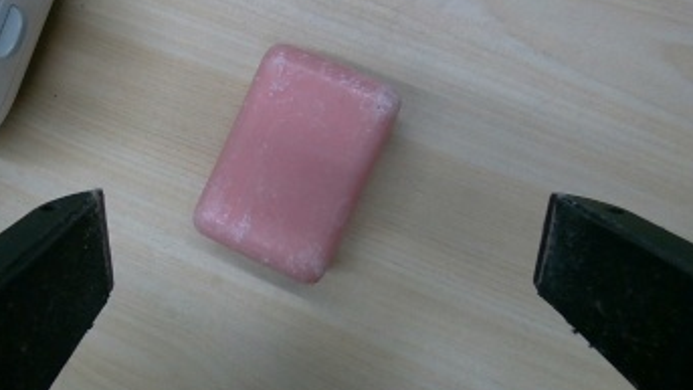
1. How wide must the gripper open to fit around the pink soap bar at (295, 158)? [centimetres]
5.0 centimetres, roughly.
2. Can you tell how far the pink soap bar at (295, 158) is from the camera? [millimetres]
It's about 154 millimetres away.
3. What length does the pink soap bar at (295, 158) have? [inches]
around 3.0 inches
